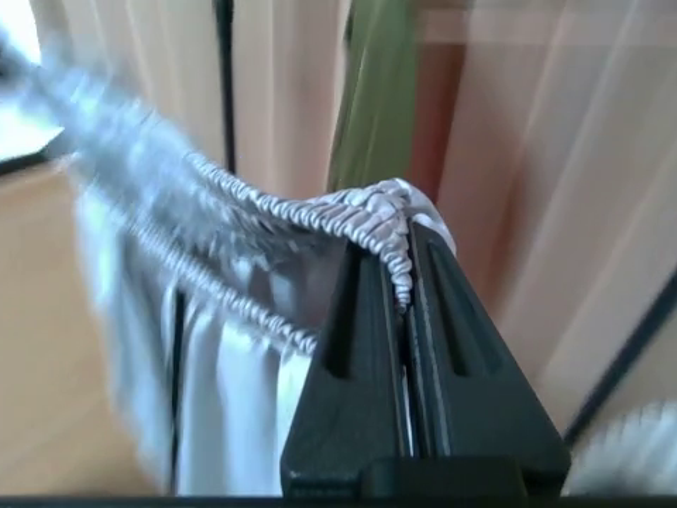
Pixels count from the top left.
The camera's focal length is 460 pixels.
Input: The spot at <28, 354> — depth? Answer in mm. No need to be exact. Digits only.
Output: 1095
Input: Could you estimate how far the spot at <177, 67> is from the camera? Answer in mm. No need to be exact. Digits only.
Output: 955
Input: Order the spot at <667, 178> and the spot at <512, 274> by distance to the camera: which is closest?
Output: spot at <667, 178>
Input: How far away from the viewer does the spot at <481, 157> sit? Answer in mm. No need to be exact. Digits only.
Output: 689
